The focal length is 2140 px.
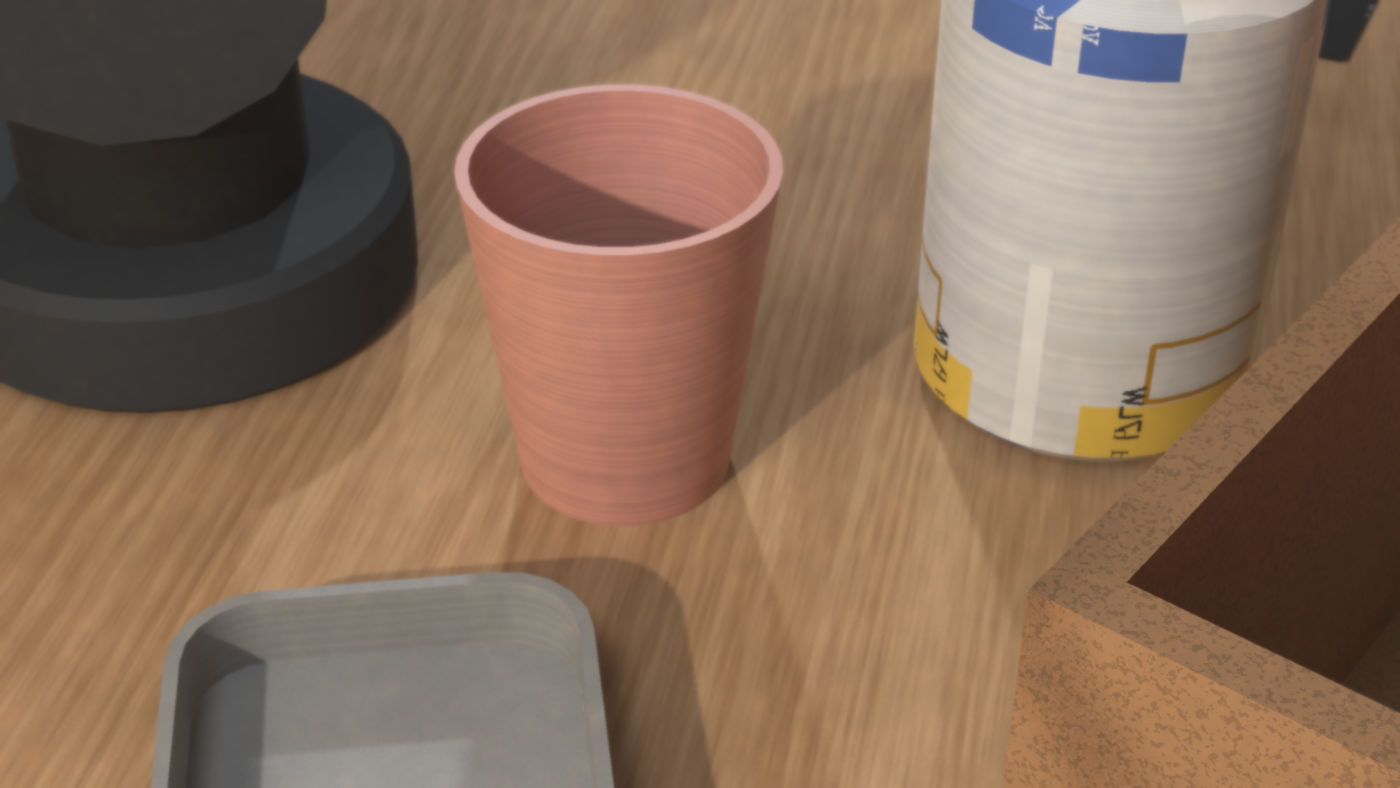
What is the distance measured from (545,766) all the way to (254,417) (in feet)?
0.478

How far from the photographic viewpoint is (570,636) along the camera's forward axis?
1.513 ft

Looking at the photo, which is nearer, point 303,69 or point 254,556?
point 254,556

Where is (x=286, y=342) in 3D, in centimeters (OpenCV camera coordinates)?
(-10.4, -1.3, 54.1)

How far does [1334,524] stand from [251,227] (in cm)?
28.3

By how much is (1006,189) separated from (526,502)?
0.136 meters

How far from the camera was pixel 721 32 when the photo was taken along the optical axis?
70.8cm

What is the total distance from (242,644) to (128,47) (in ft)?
0.459

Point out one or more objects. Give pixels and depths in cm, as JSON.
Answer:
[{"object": "cup", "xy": [621, 321], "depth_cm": 46.3}]

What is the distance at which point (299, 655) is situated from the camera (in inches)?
18.45

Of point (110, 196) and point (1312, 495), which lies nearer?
point (1312, 495)

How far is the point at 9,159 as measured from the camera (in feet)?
1.885

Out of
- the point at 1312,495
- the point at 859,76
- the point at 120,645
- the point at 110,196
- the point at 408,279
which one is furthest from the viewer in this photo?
the point at 859,76

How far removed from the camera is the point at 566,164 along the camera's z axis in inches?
20.15

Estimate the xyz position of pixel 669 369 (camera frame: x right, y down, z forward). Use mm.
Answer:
(-7, -5, 476)

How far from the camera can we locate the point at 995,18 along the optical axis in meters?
0.469

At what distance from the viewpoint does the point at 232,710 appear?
45.7cm

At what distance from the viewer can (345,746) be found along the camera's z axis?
0.448 meters
